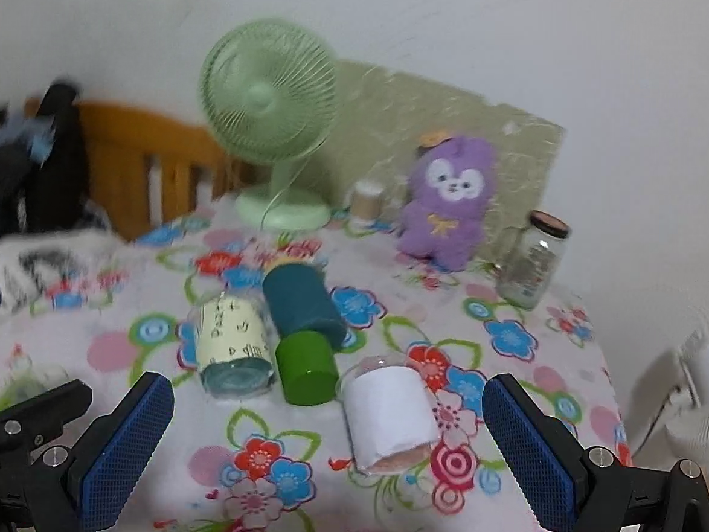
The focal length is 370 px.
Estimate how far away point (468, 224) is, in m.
0.557
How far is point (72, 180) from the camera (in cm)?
81.9
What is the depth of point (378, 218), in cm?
70.1
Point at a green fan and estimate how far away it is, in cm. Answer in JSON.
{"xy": [268, 78], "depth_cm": 45.0}
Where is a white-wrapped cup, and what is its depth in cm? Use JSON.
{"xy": [392, 425], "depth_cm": 24.1}
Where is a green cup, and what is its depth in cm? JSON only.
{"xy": [305, 357], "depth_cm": 30.1}
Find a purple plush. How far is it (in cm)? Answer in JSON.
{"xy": [452, 182], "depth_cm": 55.2}
